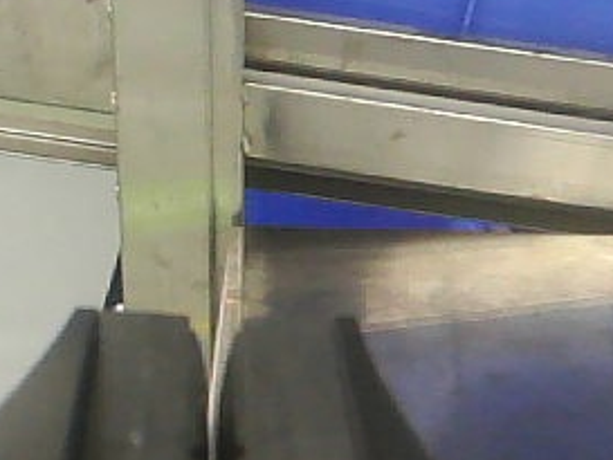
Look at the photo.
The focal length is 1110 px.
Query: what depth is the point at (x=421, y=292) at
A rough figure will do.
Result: 50cm
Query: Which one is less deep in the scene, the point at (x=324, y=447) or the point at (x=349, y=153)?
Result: the point at (x=324, y=447)
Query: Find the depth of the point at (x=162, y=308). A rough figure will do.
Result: 60cm
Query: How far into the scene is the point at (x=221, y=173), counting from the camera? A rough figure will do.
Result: 57cm
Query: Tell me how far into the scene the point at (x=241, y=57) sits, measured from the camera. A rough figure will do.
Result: 55cm
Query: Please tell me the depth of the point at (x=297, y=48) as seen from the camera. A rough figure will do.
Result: 60cm
